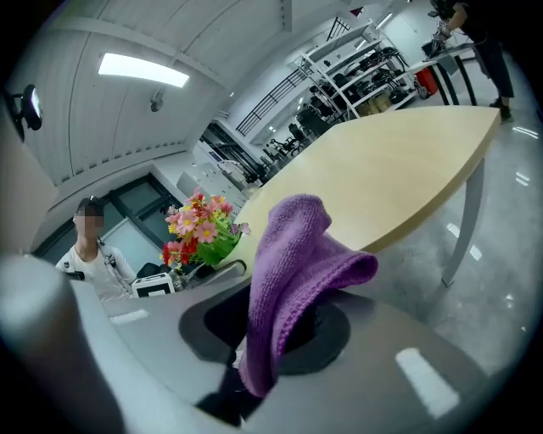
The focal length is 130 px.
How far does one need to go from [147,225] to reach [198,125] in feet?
8.75

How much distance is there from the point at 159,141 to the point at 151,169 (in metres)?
0.68

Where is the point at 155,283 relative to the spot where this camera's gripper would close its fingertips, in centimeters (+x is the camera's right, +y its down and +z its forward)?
(-14.6, 4.6, 2.6)

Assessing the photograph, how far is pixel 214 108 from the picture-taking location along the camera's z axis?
8.104 feet

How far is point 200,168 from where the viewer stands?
8.257 feet

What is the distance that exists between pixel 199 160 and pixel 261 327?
13.252ft

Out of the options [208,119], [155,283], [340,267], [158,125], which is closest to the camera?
[340,267]

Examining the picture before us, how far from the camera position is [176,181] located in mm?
2362

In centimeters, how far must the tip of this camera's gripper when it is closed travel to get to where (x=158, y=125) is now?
322.3

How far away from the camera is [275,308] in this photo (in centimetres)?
7.1

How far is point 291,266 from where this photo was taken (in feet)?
0.23

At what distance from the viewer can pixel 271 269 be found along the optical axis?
0.07m

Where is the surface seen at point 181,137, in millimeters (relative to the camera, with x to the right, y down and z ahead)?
(-2212, -1968, 2762)

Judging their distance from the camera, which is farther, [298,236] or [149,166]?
[149,166]

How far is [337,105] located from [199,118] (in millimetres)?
3257

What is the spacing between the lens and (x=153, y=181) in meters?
2.27

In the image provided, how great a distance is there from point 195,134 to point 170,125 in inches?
32.72

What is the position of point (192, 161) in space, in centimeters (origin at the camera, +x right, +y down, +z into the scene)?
(-196.9, -135.8, 303.9)

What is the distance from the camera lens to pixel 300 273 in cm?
7.4

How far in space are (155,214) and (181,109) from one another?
221.5 centimetres

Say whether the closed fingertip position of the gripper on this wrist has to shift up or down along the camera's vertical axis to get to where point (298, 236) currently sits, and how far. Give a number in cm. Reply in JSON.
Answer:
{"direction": "up", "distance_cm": 3.9}

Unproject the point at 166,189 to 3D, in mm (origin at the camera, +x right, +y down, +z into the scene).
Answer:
(-2175, -501, 2397)

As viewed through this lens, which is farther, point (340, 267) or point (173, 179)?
point (173, 179)

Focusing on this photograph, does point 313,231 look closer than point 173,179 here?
Yes

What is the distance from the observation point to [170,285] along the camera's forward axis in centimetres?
14.4

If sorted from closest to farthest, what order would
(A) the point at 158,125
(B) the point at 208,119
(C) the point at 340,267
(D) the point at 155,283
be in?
(C) the point at 340,267 → (D) the point at 155,283 → (A) the point at 158,125 → (B) the point at 208,119

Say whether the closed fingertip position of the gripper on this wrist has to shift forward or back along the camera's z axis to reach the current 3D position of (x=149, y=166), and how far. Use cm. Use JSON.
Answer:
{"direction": "forward", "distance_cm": 197.3}
